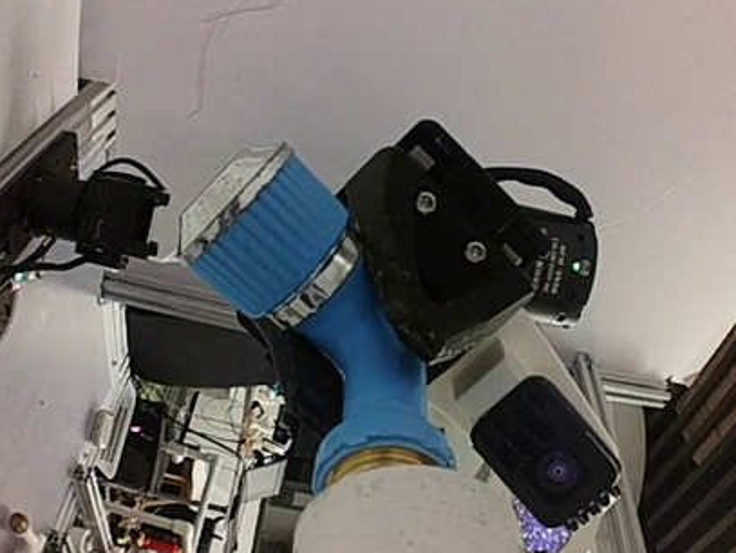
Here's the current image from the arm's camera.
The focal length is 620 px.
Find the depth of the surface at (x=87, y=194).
The depth is 52.6 centimeters.
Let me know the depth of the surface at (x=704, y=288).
I'd estimate 79.8 centimeters.
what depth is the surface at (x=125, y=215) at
I'd say 52.9 centimeters.
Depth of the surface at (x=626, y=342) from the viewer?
86.9 centimeters, roughly.
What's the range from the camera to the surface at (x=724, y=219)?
Around 72.5 centimeters.
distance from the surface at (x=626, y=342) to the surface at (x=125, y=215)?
Close to 71.4 centimeters.
